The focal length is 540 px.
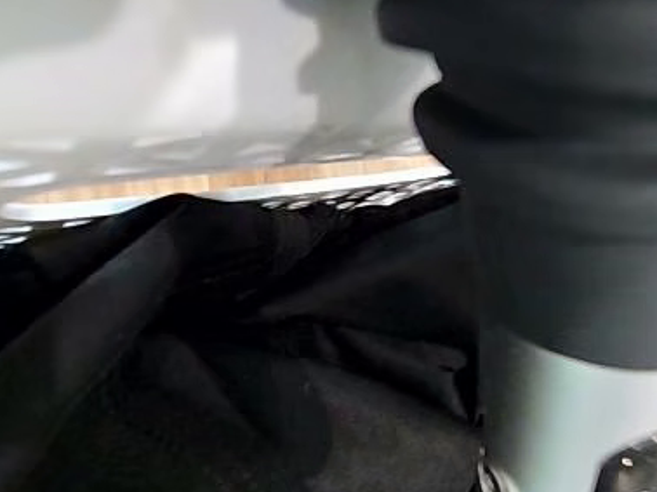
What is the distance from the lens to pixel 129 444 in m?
0.104

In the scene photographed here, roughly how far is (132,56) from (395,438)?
104mm

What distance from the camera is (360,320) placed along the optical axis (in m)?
0.155

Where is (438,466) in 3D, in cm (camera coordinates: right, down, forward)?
(2.6, 5.3, 12.9)

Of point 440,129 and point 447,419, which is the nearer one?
point 440,129

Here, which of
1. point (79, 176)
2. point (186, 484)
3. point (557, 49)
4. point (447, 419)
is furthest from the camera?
point (447, 419)

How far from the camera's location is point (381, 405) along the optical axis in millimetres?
132

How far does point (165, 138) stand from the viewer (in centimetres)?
6.6

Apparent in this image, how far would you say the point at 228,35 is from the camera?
0.058 meters

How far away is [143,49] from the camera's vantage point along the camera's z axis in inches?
2.19

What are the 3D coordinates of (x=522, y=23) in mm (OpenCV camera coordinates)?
(17, -19, 47)

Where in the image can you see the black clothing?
[106, 444]

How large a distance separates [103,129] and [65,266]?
7.9 centimetres

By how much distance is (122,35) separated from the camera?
0.054 m

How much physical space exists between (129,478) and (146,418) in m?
0.012

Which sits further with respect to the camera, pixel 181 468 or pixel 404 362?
pixel 404 362

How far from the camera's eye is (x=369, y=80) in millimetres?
68

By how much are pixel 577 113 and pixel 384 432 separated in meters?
0.098
